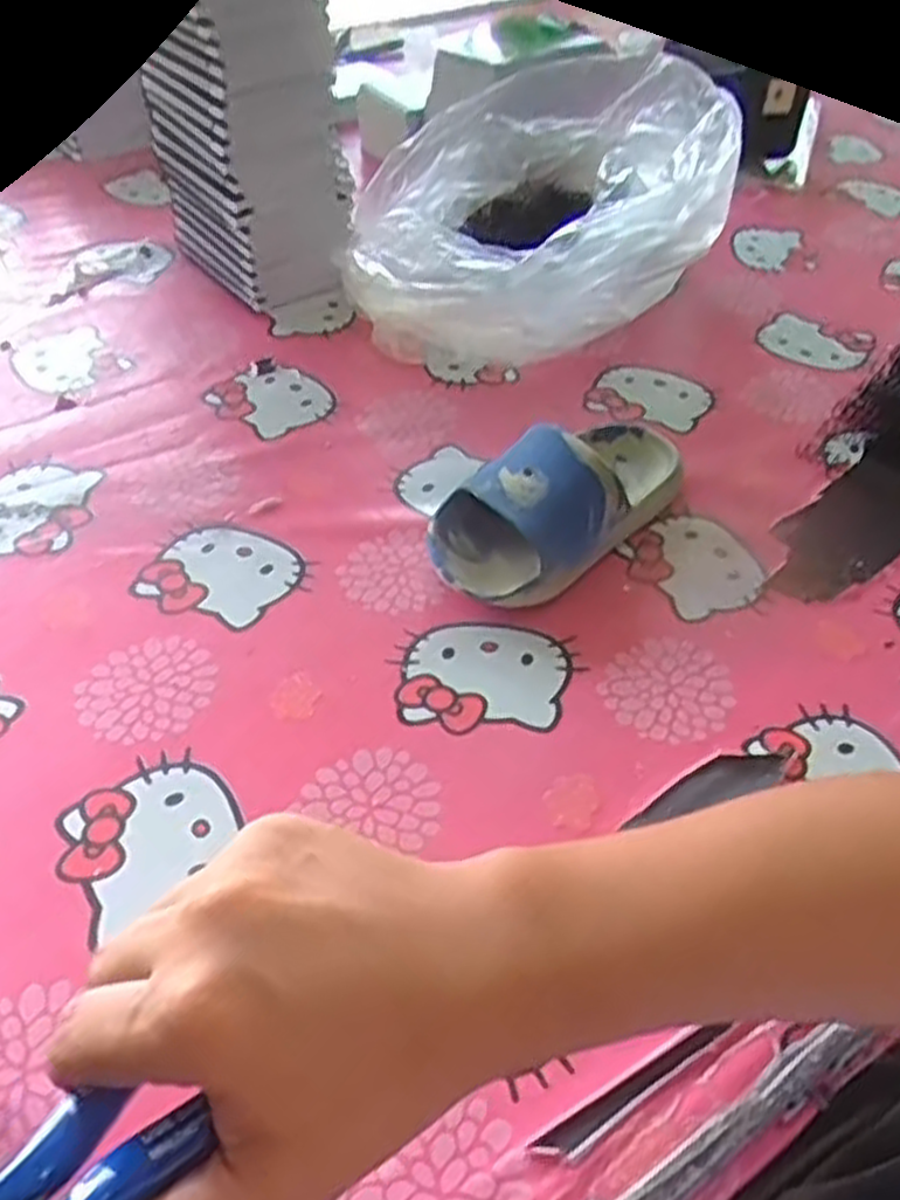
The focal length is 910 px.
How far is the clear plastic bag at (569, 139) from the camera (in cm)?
68.5
